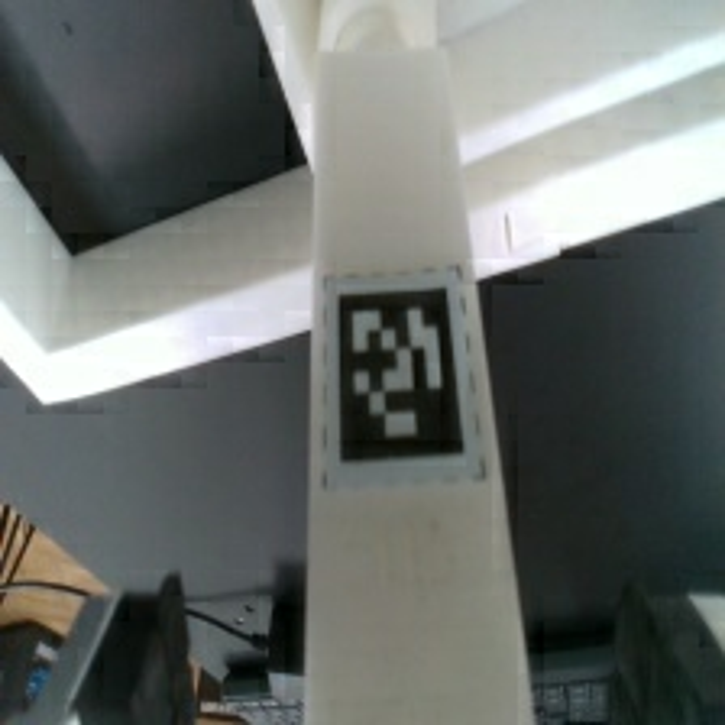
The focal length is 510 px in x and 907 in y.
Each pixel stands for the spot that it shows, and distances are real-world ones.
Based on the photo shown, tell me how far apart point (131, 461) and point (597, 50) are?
0.29 m

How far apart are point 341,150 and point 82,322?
0.15 meters

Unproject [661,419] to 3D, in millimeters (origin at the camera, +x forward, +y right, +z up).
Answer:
(278, 159, -19)

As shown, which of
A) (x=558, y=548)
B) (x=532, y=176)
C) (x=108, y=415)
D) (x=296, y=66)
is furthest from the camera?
(x=558, y=548)

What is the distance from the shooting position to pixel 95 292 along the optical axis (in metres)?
0.22

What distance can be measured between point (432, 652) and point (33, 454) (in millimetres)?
340

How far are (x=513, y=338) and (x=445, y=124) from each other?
149 millimetres

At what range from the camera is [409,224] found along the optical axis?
100 mm

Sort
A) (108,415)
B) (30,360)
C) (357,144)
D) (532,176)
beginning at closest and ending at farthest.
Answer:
(357,144) < (532,176) < (30,360) < (108,415)

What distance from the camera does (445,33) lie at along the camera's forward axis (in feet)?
0.54

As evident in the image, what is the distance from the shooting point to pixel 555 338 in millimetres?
247

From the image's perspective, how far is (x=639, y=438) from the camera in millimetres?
290

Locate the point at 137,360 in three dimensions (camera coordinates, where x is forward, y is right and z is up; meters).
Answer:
(0.212, -0.095, -0.001)

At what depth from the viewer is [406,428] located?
3.32 inches

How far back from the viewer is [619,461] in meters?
0.30

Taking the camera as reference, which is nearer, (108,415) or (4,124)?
(4,124)

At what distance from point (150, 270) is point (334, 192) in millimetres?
134

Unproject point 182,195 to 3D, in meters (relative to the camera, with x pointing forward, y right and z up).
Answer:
(0.209, -0.075, 0.037)

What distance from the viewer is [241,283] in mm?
189

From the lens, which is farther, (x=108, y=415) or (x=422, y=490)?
(x=108, y=415)

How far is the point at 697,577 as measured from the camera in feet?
1.26

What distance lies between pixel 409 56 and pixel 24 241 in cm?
17.4

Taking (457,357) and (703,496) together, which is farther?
(703,496)
